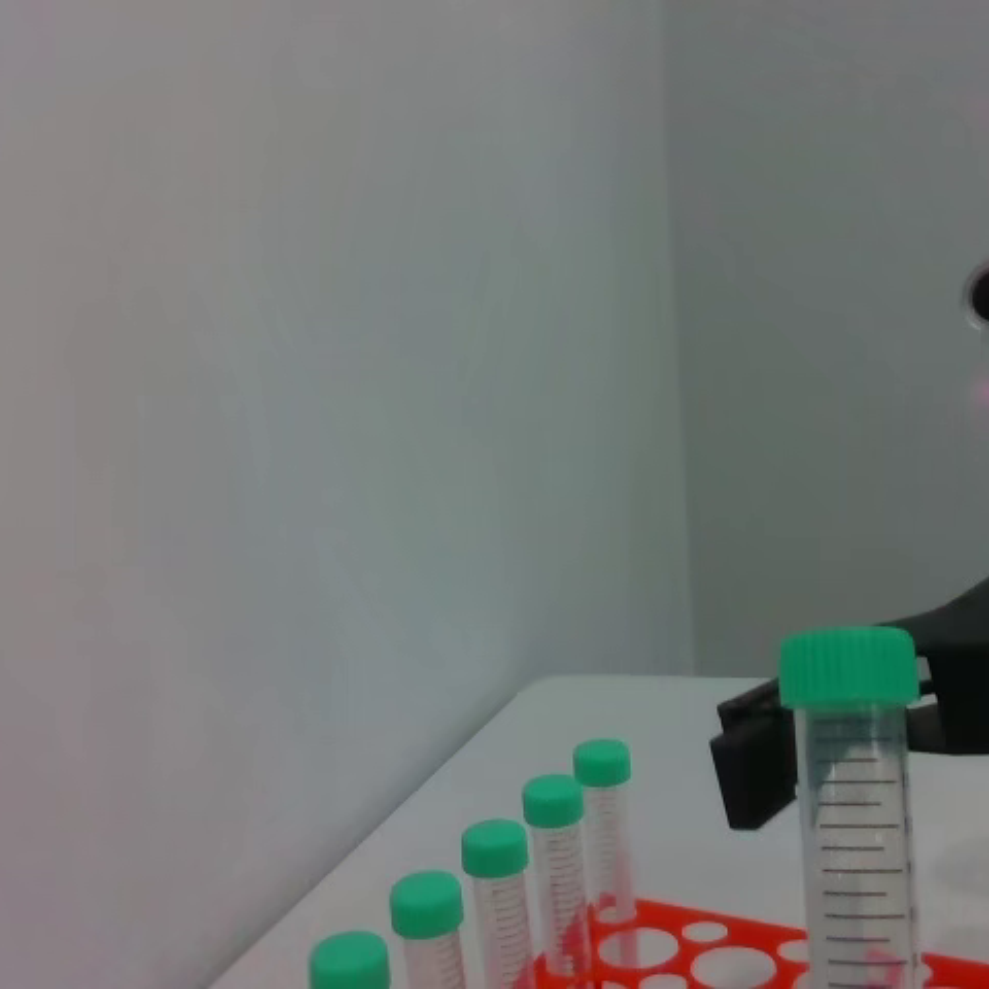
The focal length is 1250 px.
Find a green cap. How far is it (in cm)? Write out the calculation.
Location: (425, 901)
Edges: (390, 905), (462, 905)
Apparent size = 462 − 390 = 72 px
Actual size ≈ 1.9 cm
Distance = focal length × actual size / apparent size = 1250 × 1.9 / 72 = 33.0 cm
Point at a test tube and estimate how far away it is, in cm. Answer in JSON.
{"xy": [493, 849], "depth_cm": 36.9}
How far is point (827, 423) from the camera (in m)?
1.03
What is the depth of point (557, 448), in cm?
85.2
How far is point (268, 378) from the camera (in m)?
0.57
